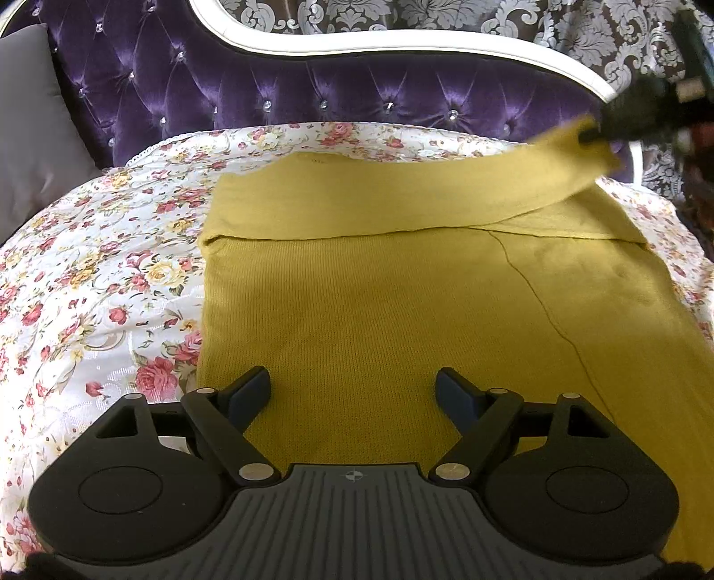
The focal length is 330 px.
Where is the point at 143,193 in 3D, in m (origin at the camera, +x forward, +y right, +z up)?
(0.310, -0.237, 0.119)

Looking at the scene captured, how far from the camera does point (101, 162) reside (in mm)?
448

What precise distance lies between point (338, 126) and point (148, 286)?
34.5cm

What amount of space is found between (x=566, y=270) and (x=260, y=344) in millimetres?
220

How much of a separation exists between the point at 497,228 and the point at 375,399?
187 millimetres

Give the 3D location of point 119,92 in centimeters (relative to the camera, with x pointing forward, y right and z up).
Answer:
(39.5, -41.2, 36.4)

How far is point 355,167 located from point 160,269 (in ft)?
0.696

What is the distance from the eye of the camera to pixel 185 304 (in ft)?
0.602

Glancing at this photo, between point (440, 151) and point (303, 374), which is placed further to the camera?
point (440, 151)

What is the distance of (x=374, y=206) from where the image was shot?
261 millimetres

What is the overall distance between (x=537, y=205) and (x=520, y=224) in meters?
0.039

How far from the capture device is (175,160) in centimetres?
39.1

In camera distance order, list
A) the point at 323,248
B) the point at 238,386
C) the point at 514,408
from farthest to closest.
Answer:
the point at 323,248
the point at 238,386
the point at 514,408

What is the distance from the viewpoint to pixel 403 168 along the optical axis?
320mm

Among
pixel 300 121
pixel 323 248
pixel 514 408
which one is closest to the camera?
pixel 514 408

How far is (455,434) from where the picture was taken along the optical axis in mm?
127

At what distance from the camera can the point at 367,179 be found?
300mm

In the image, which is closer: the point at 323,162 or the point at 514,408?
the point at 514,408

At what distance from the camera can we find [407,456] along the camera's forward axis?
120mm

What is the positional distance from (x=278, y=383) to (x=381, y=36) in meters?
0.526

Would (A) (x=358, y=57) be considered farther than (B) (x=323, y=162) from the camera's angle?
Yes

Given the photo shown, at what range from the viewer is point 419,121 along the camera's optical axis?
0.446 meters

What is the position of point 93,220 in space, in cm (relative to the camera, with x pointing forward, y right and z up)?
(27.3, -28.1, 8.4)
